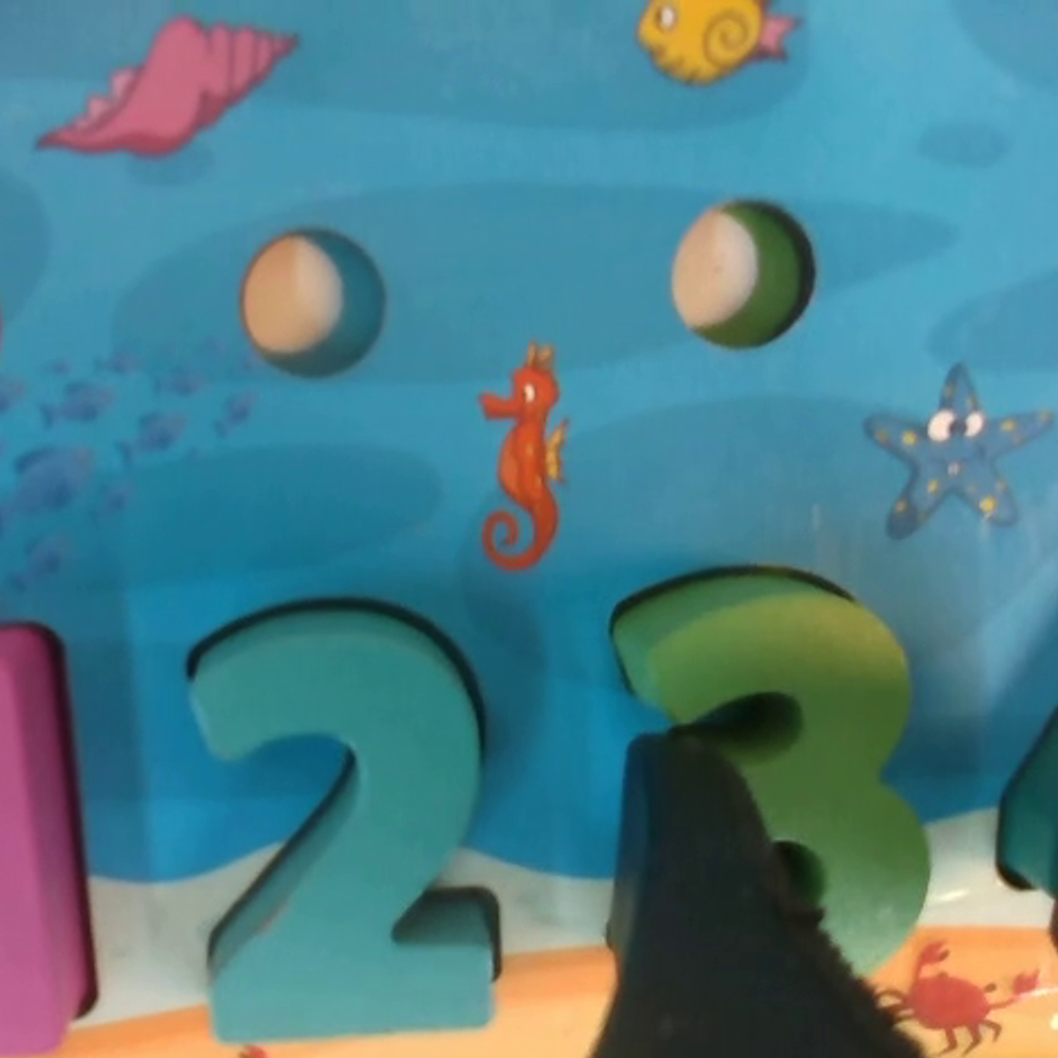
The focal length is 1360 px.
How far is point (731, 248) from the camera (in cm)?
12.1
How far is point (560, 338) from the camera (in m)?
0.119
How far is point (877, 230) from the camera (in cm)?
11.9
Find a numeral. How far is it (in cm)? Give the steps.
Pixel: (324, 953)
Edge pixels: (330, 604), (357, 1035)
Apparent span = √((357 − 330)² + (1035 − 604)²) = 432 px
Actual span ≈ 4.0 cm
Distance from the camera = focal length × actual span / apparent span = 1360 × 4.0 / 432 = 12.6 cm
